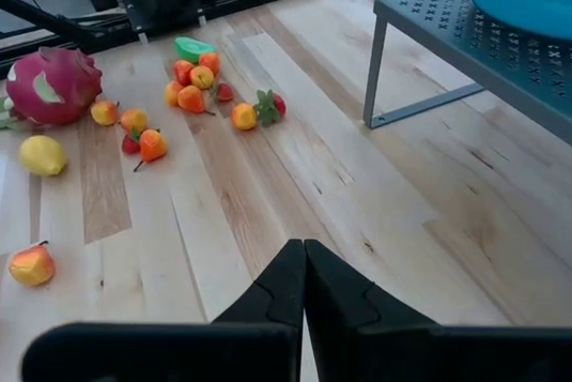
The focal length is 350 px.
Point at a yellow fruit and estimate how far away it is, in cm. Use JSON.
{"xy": [41, 151], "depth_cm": 37.4}
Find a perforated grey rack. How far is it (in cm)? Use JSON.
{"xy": [546, 74], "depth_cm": 20.4}
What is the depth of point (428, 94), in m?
0.420
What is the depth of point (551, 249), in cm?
27.6
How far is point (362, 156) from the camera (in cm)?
36.5
